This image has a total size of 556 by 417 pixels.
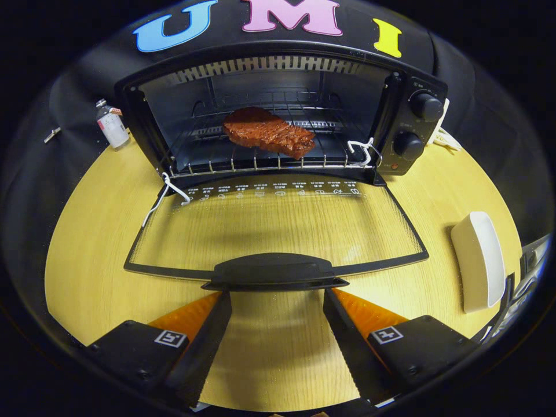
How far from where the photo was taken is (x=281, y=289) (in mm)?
122

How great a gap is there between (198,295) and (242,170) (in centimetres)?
14.6

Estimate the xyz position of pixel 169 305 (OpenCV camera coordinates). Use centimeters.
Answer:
(-10.2, 10.3, 13.4)

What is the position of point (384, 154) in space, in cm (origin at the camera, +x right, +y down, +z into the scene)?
(12.0, -7.1, 18.2)

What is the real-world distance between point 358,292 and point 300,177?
160mm

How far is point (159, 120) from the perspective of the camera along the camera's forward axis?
0.144m

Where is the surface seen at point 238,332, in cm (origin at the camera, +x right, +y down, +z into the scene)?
(-3.2, 11.6, 12.1)

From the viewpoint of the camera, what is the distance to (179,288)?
0.145 m

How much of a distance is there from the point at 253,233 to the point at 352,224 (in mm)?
100

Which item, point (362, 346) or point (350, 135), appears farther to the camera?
point (350, 135)

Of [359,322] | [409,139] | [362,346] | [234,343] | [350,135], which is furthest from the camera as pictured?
[350,135]

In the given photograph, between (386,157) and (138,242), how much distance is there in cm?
30.9

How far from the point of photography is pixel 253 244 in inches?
6.81

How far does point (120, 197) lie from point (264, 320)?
0.290m

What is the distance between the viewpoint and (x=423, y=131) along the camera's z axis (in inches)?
5.79

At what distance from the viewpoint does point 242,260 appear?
13.4 centimetres

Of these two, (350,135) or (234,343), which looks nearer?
(234,343)

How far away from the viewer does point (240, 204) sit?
20.4 centimetres

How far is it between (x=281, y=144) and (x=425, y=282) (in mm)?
212

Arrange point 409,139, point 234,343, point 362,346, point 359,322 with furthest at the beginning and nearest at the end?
point 409,139, point 234,343, point 359,322, point 362,346

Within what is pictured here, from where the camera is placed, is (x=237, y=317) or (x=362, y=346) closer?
(x=362, y=346)

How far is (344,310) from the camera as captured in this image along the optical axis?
0.098 metres

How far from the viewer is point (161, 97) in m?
0.134
